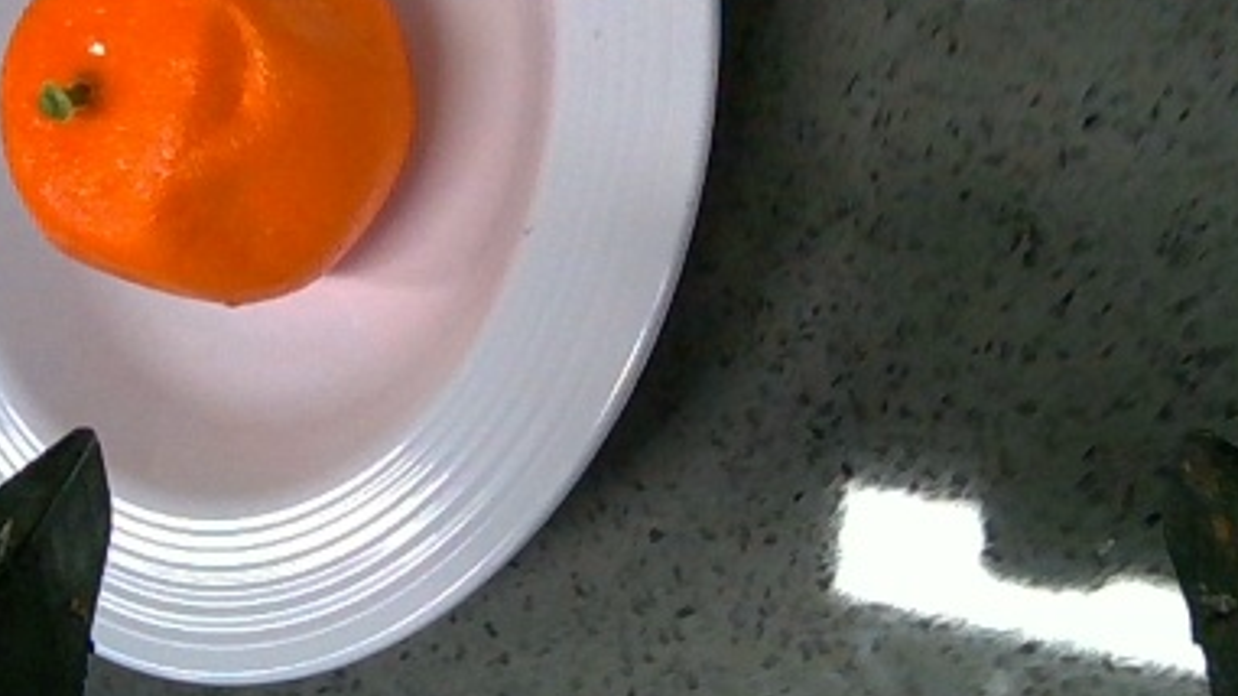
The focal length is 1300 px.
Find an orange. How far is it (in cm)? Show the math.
Pixel: (203, 79)
Edge pixels: (22, 17), (395, 177)
Apparent size = sqrt((395 - 22)**2 + (177 - 17)**2) = 406 px
Physical size ~ 7.1 cm
Distance = focal length * physical size / apparent size = 1300 * 7.1 / 406 = 22.7 cm
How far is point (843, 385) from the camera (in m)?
0.20
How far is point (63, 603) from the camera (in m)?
0.09
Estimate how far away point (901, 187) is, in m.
0.20
